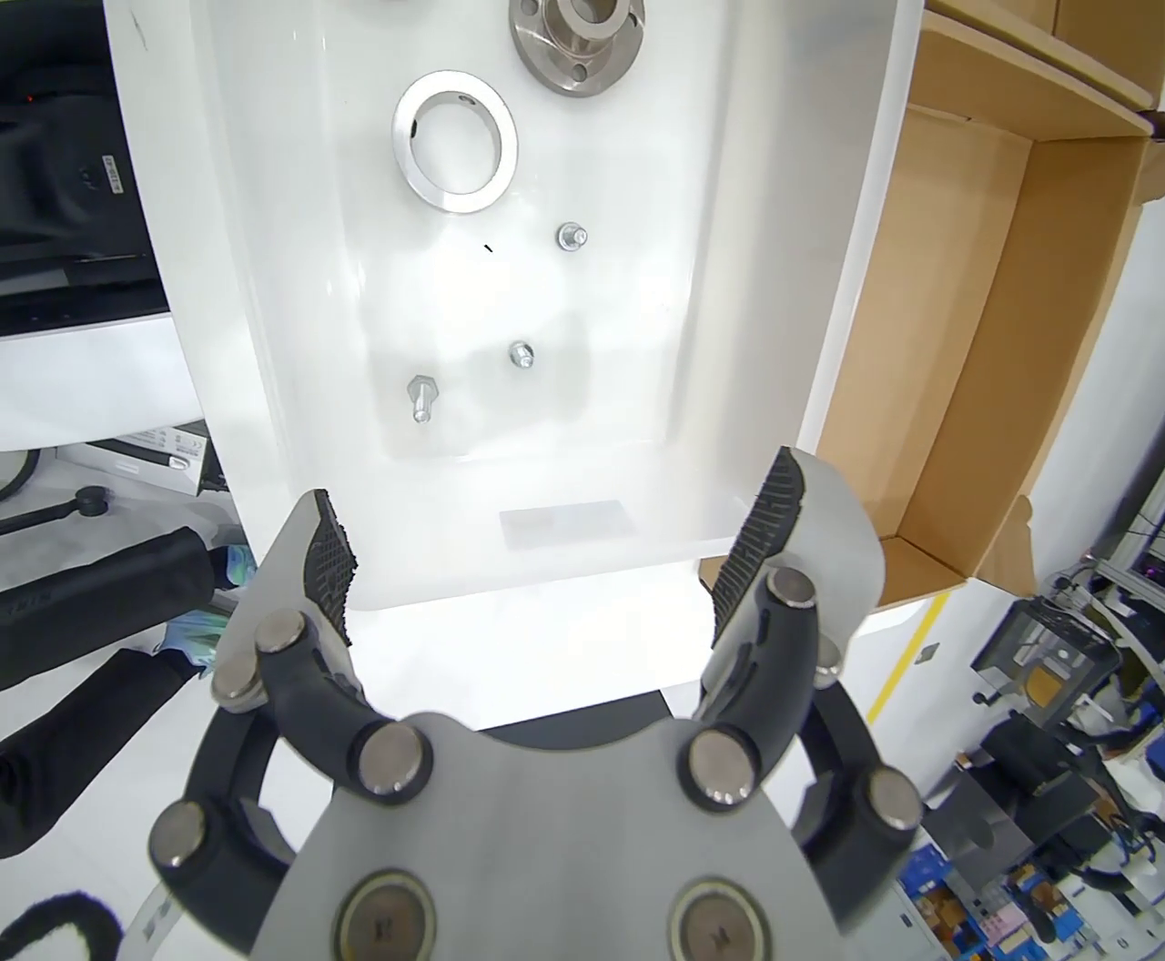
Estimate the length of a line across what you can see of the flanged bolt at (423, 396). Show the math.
Actual size ≈ 2.4 cm
Edges: (423, 375), (423, 422)
Size in the image = 422 − 375 = 47 px
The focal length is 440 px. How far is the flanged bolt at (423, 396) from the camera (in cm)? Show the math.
Distance from the camera = focal length × actual size ÷ size in the image = 440 × 2.4 ÷ 47 = 22.5 cm
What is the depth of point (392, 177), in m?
0.183
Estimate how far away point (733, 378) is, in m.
0.254
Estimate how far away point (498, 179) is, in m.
0.184
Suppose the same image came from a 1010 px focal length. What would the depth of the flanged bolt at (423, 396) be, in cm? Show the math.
Distance from the camera = focal length × actual size ÷ size in the image = 1010 × 2.4 ÷ 47 = 51.6 cm
